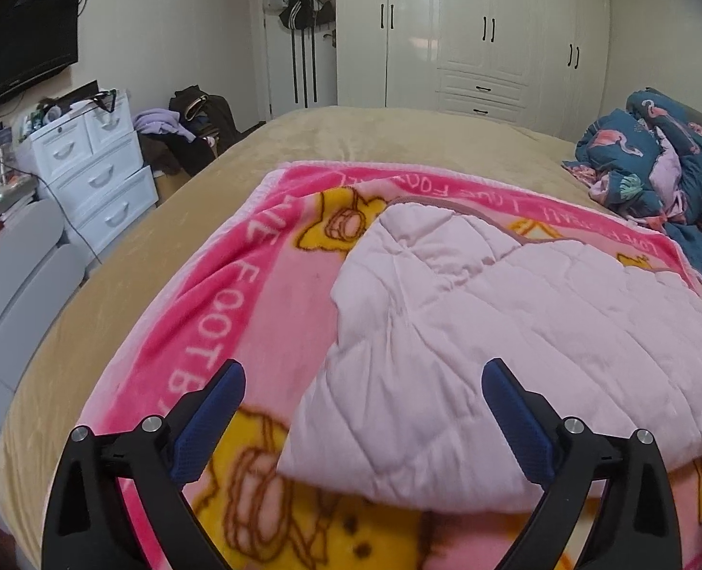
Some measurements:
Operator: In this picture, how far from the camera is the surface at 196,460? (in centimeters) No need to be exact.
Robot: Somewhere near 7cm.
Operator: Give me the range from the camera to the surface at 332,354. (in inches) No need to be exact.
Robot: Its depth is about 7in.
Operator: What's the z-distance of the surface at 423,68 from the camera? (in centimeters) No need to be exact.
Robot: Approximately 182cm.
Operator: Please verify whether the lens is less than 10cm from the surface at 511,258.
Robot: no
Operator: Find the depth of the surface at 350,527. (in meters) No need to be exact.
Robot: 0.17m.
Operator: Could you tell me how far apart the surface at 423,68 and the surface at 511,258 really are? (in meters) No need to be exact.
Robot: Around 2.34m.
